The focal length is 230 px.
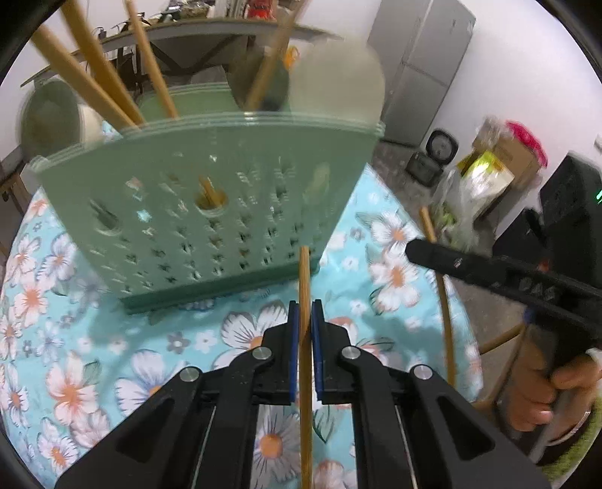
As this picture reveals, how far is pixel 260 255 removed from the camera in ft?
0.50

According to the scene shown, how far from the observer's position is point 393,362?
0.16m

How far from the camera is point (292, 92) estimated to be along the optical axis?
0.363ft

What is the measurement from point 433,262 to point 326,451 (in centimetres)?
14.7

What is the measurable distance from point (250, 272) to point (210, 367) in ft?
0.24

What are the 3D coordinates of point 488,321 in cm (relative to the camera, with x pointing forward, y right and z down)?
(88.6, 98.6, 35.5)

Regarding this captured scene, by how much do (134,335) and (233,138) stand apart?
152 mm

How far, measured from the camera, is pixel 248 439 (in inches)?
1.68

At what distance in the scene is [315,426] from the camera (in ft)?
0.41

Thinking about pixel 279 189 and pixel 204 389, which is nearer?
pixel 204 389

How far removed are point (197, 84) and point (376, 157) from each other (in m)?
1.25

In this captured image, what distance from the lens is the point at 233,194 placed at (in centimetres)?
10.1

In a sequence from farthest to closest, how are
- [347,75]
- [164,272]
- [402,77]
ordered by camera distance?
[402,77], [164,272], [347,75]

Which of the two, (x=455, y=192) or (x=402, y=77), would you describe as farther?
(x=402, y=77)

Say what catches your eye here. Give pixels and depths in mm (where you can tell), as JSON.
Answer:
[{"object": "wooden chopstick", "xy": [305, 278]}, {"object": "grey fridge", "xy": [425, 67]}, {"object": "rice cooker", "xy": [440, 146], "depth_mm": 1333}, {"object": "pale green perforated utensil holder", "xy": [211, 211], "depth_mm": 104}, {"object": "pale spatula", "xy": [338, 82], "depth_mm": 91}, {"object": "floral tablecloth", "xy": [75, 369]}]

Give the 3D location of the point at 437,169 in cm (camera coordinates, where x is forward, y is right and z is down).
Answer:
(133.9, 95.1, -58.5)

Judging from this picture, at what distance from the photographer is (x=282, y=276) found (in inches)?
7.22

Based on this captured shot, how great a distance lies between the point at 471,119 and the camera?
1.32m
